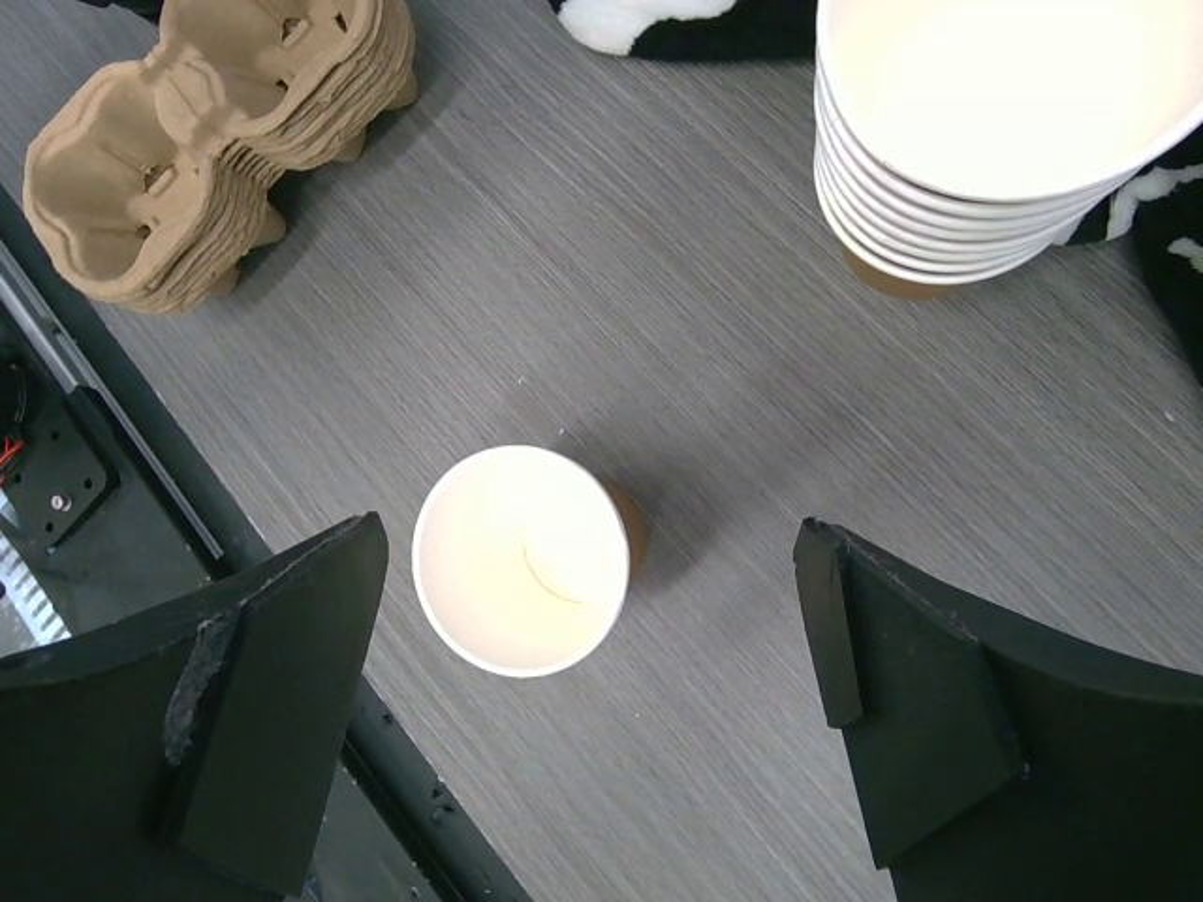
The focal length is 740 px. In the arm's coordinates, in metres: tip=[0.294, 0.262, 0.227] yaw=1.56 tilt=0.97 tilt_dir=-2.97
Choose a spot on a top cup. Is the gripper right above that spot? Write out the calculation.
Top cup: pixel (1004, 102)
Going straight down, the gripper lands at: (709, 520)
Offset right in the image ~ 0.086 m
Offset up in the image ~ 0.095 m
Image right, in the arm's axes = (cos(yaw), sin(yaw)) = (cos(1.56), sin(1.56)) = (0.011, 1.000)
Image up, in the arm's axes = (-sin(yaw), cos(yaw)) = (-1.000, 0.011)
Move = offset right * image right + offset up * image up = 0.086 * (0.011, 1.000) + 0.095 * (-1.000, 0.011) = (-0.094, 0.087) m
Goal = tip + move = (0.294, 0.262) + (-0.094, 0.087) = (0.200, 0.349) m
Length of the move = sqrt((-0.094)**2 + 0.087**2) = 0.128 m
Lined up (within 0.02 m)? 0.128 >= 0.02, so no
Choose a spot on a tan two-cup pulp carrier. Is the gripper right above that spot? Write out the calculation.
Tan two-cup pulp carrier: pixel (153, 173)
Going straight down, the gripper lands at: (709, 520)
Offset right in the image ~ -0.292 m
Offset up in the image ~ 0.184 m
Image right, in the arm's axes = (cos(yaw), sin(yaw)) = (cos(1.56), sin(1.56)) = (0.011, 1.000)
Image up, in the arm's axes = (-sin(yaw), cos(yaw)) = (-1.000, 0.011)
Move = offset right * image right + offset up * image up = -0.292 * (0.011, 1.000) + 0.184 * (-1.000, 0.011) = (-0.187, -0.290) m
Goal = tip + move = (0.294, 0.262) + (-0.187, -0.290) = (0.107, -0.028) m
Length of the move = sqrt((-0.187)**2 + (-0.290)**2) = 0.345 m
Lined up (within 0.02 m)? 0.345 >= 0.02, so no
